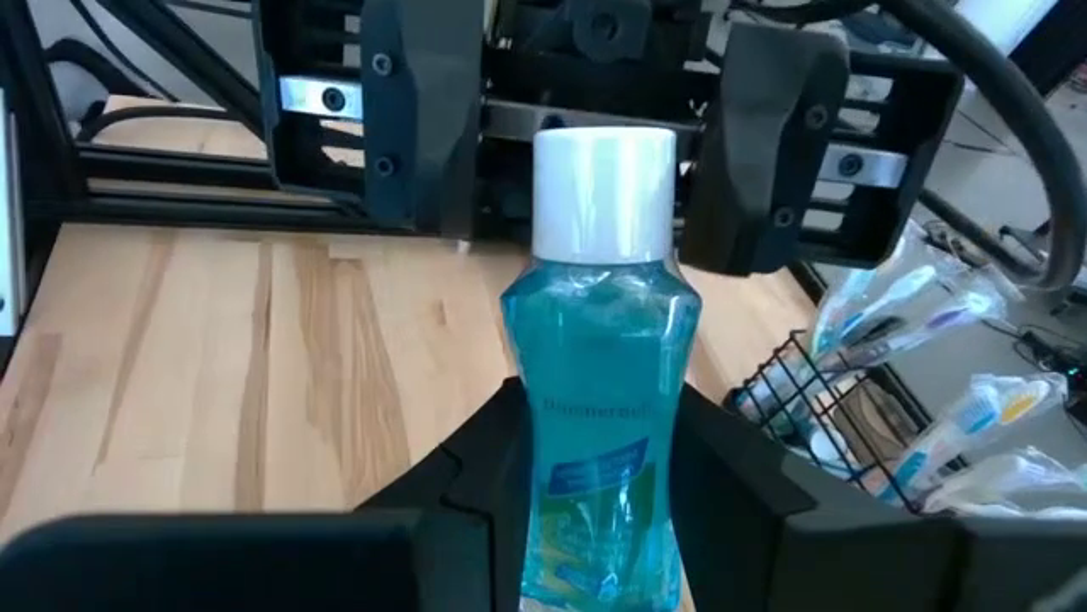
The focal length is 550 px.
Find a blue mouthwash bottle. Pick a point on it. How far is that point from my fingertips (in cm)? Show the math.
Where the fingertips would meet: pixel (597, 402), depth ≈ 10.9 cm
Blue mouthwash bottle: pixel (598, 408), depth ≈ 9.0 cm
Forward = object depth − fingertip depth = 9.0 − 10.9 = -1.9 cm
Right of the fingertips ≈ -0.2 cm
Down from the fingertips ≈ -0.2 cm
Straight-line distance = √(forward² + right² + down²) = √((-1.9)² + (-0.2)² + (-0.2)²) = 1.9 cm
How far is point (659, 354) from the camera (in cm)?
8.8
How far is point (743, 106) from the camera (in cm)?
12.3
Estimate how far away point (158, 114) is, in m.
0.510
